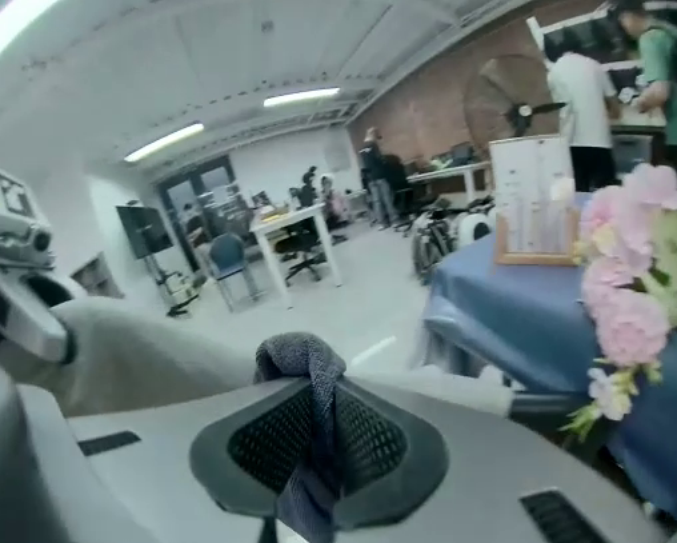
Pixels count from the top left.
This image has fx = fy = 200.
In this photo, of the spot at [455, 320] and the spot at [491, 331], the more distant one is the spot at [455, 320].
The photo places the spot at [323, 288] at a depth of 78.1 inches.
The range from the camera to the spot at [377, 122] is 147.3 inches.
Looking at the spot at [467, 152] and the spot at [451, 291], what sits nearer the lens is the spot at [451, 291].
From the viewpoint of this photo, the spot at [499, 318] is 5.9 inches away.
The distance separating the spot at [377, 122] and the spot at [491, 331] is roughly 191.8 inches.
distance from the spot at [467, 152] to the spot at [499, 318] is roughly 117.9 inches
